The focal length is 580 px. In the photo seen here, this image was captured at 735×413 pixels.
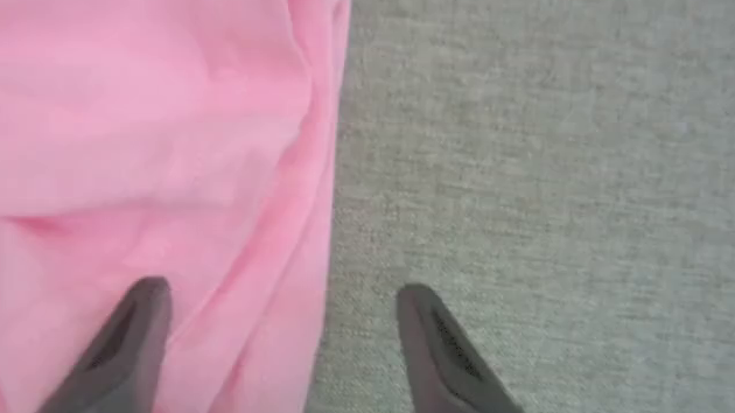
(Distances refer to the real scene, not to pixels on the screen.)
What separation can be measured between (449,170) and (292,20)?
0.04 m

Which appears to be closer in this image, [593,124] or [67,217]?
[67,217]

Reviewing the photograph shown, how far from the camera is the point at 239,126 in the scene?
100 mm

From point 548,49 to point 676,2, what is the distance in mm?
29

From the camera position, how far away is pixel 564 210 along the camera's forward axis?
4.98 inches

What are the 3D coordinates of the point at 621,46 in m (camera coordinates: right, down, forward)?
(0.051, -0.033, 0.131)

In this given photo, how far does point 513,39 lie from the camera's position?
0.13m

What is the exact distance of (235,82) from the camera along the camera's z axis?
0.342 feet

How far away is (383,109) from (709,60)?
68mm

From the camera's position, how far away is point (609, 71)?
0.13 meters

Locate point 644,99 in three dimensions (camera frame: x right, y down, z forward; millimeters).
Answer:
(56, -22, 131)

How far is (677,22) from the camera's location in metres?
0.13

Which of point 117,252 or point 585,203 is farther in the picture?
point 585,203

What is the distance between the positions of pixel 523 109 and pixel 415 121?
0.02 metres

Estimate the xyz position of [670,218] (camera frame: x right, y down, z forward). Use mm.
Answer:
(61, 3, 130)

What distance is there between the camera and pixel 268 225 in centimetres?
10.3

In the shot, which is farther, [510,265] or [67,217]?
[510,265]

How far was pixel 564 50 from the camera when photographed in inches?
5.09

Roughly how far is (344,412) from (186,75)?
0.07m

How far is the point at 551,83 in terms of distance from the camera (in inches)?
5.05
